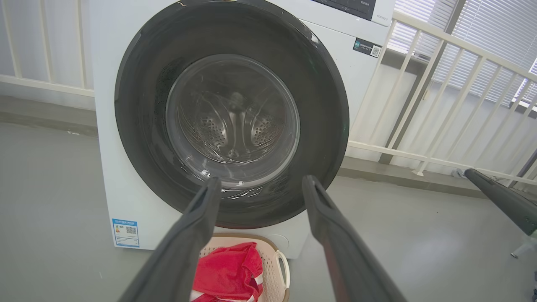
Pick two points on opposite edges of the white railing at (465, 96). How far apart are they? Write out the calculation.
True size: about 88.9 cm
Edge pixels: (440, 164), (483, 49)
Size in the image = sqrt((483 - 440)^2 + (164 - 49)^2) = 123 px
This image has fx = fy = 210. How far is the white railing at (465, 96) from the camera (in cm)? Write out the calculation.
Depth = focal length * true size / size in the image = 210 * 88.9 / 123 = 151.8 cm
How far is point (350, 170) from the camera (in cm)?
153.7
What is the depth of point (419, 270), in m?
0.789
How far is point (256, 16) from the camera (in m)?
0.340
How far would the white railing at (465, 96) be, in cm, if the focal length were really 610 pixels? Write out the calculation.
Depth = focal length * true size / size in the image = 610 * 88.9 / 123 = 440.9 cm
